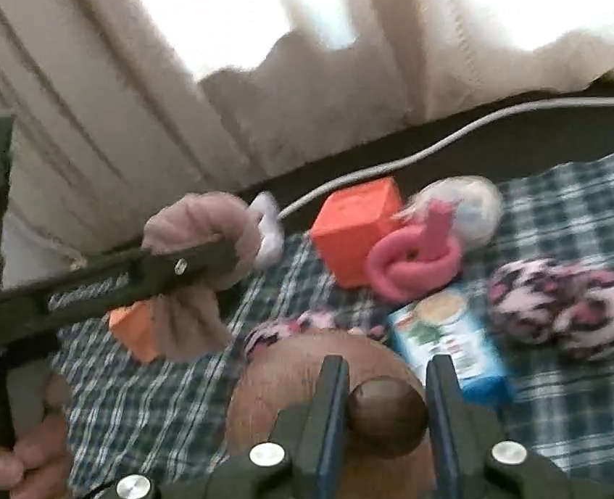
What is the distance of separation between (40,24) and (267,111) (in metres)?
0.331

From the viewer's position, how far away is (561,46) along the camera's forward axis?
313 millimetres

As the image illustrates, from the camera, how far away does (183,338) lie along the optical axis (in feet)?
0.746

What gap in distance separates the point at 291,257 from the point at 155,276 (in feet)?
0.748

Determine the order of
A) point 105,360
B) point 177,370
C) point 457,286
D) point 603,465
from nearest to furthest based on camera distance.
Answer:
point 603,465, point 457,286, point 177,370, point 105,360

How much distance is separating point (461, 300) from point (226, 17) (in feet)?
1.269

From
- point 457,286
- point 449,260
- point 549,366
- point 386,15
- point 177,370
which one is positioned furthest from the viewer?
point 386,15

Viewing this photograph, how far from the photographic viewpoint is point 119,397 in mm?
359

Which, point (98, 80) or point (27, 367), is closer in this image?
point (27, 367)

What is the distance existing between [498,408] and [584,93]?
1.098ft

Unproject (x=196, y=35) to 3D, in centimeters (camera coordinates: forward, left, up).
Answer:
(45.5, 13.4, 23.9)

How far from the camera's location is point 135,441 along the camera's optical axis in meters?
0.308

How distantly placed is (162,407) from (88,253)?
0.524 m

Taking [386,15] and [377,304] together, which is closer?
[377,304]

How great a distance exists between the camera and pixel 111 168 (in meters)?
0.596

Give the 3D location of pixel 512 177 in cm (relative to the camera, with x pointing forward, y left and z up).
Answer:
(32.2, -16.1, 5.8)

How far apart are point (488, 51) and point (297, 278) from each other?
262mm

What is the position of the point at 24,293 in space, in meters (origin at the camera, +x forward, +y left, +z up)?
(0.137, 0.104, -0.015)

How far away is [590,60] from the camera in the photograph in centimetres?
31.6

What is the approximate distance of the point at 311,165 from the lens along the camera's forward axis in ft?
1.791

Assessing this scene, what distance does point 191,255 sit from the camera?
21.5 cm

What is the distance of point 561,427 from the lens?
0.531ft

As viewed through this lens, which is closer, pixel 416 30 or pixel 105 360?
pixel 416 30
